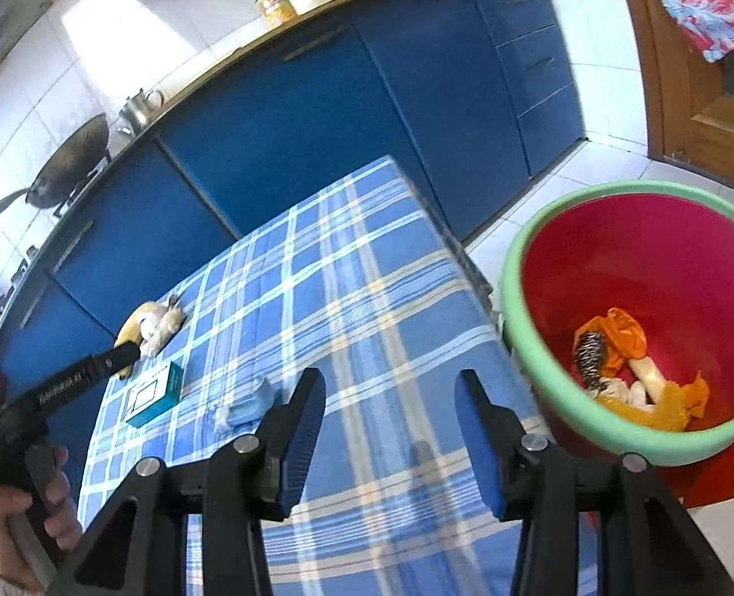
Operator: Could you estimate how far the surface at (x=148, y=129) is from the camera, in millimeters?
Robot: around 504mm
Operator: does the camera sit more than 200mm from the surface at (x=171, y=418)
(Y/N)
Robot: Y
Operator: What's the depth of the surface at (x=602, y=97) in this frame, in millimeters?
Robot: around 894mm
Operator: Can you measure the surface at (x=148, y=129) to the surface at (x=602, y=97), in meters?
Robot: around 1.396m
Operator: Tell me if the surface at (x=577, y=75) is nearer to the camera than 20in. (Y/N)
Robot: N
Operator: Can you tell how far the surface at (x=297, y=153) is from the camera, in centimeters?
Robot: around 68.4cm
